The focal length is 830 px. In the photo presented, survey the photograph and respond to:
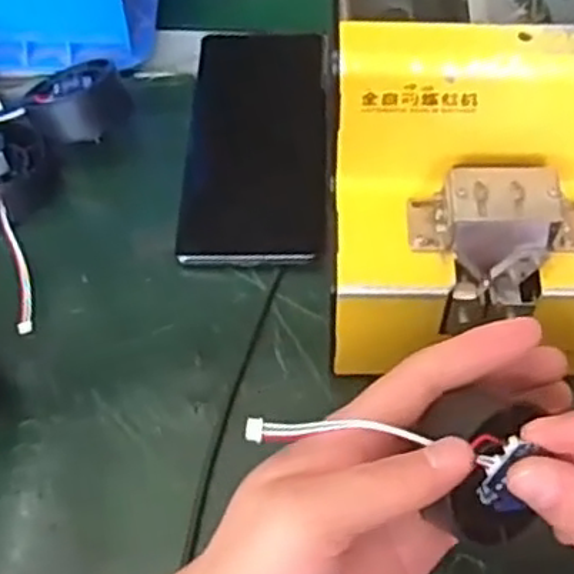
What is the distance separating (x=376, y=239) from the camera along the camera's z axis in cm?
33.9

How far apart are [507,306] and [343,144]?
0.095 m

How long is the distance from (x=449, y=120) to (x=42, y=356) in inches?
8.77

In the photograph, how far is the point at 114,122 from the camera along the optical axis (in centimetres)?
47.2

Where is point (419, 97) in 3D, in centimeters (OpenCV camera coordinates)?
(5.0, -7.1, 31.4)

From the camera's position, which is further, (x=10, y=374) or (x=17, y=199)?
(x=17, y=199)

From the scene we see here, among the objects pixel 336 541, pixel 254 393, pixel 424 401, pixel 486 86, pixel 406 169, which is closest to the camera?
pixel 336 541

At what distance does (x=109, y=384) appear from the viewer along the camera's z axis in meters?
0.398

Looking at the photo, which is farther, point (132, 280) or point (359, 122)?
point (132, 280)

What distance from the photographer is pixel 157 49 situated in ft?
1.705

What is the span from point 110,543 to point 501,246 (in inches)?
8.08

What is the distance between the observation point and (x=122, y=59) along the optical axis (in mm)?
492

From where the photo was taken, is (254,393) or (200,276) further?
(200,276)

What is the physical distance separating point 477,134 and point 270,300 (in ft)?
0.459

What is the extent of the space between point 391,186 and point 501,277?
60mm

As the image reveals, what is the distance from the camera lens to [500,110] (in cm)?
31.9

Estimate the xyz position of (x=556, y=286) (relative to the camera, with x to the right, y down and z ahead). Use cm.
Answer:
(10.9, 0.0, 32.7)

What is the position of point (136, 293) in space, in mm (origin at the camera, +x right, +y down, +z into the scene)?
(-76, 4, 427)

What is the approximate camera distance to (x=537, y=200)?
318 mm

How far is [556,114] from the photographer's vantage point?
0.320 metres

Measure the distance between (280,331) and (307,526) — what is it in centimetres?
17.6

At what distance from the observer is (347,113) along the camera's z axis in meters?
0.323

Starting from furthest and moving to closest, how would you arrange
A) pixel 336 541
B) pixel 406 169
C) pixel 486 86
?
1. pixel 406 169
2. pixel 486 86
3. pixel 336 541
